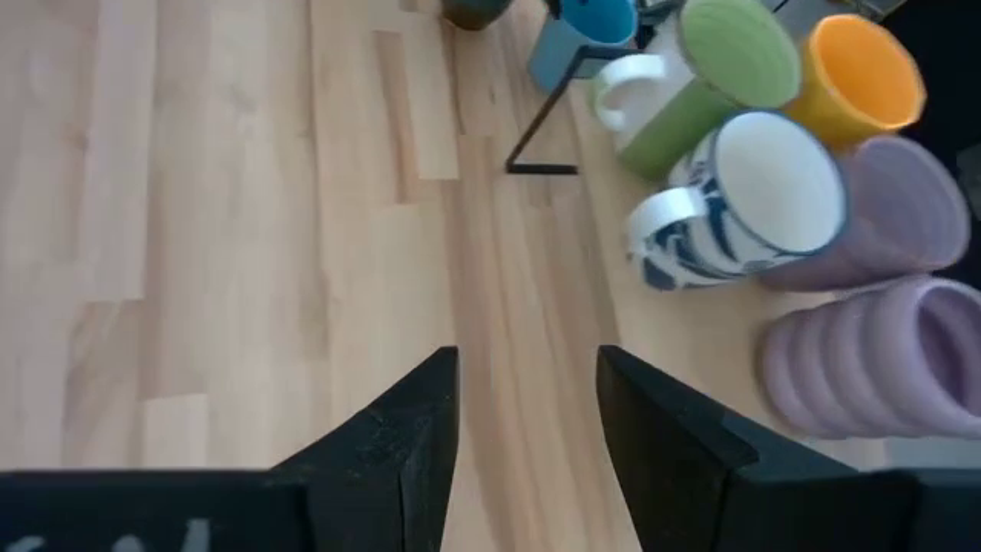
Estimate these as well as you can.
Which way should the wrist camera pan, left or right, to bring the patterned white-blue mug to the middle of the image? right
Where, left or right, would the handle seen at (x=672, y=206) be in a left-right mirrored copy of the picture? left
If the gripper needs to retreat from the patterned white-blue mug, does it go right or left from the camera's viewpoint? left
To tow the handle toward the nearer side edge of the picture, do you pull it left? no
